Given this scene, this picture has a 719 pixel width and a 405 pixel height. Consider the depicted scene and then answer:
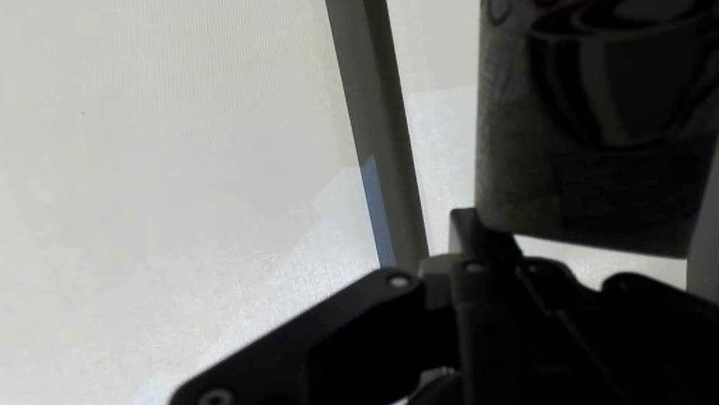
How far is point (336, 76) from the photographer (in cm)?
91.0

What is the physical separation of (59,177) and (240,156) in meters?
0.272

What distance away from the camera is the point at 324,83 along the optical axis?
908 millimetres

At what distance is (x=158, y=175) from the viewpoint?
2.918 ft

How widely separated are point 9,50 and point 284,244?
19.91 inches

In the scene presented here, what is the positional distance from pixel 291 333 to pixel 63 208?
0.891m

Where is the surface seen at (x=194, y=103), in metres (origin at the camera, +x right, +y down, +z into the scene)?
(-0.260, -0.157, 0.866)

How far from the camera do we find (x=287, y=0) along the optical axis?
33.40 inches

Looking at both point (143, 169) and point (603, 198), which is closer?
point (603, 198)

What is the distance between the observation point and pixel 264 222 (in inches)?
37.84

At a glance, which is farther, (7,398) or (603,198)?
(7,398)

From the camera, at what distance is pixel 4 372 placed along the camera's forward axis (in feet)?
3.098

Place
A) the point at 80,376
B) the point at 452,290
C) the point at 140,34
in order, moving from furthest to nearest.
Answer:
the point at 80,376 → the point at 140,34 → the point at 452,290

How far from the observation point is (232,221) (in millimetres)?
946

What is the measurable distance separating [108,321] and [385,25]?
2.265 ft

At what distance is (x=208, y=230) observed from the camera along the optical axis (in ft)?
3.091

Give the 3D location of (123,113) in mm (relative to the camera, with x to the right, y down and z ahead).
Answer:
(-361, -137, 844)
